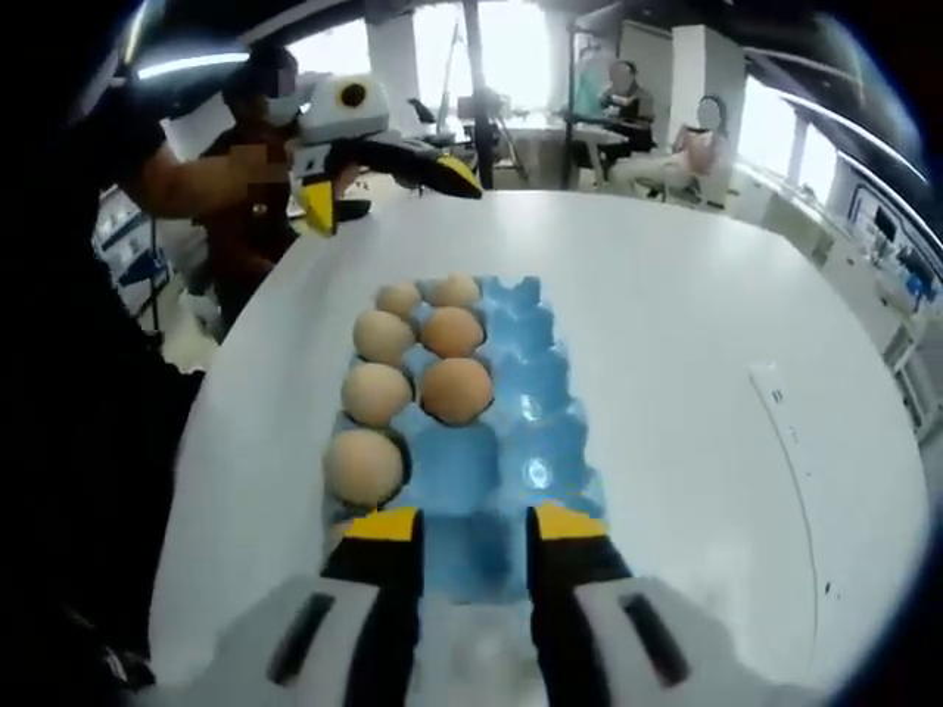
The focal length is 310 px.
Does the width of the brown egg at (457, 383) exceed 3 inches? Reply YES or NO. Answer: NO
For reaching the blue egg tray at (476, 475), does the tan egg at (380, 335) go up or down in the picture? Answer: down
